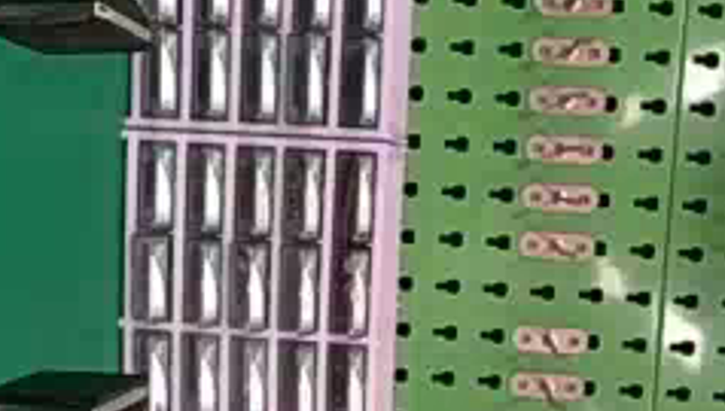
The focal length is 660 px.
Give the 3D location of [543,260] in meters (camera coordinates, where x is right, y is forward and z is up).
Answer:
(0.190, 0.671, -0.057)

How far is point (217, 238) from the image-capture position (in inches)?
22.18

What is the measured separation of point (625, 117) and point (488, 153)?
5.70 inches

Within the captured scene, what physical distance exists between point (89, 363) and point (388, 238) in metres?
0.27

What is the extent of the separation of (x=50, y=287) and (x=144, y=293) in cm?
7.9

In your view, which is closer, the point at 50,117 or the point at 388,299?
the point at 50,117

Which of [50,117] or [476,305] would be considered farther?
[476,305]

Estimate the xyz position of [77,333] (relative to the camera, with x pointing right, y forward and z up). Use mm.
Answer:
(-222, 543, -101)

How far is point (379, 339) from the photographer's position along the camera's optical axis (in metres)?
0.56

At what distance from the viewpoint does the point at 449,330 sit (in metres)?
0.71

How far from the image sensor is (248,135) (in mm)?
557

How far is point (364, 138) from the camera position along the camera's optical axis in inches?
21.36

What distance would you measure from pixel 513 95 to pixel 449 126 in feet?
0.25

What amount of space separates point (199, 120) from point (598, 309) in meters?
0.43

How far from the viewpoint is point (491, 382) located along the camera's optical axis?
70.2 cm

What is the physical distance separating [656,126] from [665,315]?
196mm

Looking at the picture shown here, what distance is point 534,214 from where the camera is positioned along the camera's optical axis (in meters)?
0.67

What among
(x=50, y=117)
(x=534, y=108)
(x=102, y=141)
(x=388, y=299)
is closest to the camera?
(x=50, y=117)

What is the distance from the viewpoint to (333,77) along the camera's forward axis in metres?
0.54

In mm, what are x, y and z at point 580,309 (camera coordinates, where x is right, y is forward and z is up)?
(228, 667, -109)

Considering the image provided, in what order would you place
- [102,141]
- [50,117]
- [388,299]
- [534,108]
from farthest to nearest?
[534,108], [388,299], [102,141], [50,117]

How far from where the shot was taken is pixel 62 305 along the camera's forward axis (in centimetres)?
52.8

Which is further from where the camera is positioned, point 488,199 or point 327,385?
point 488,199
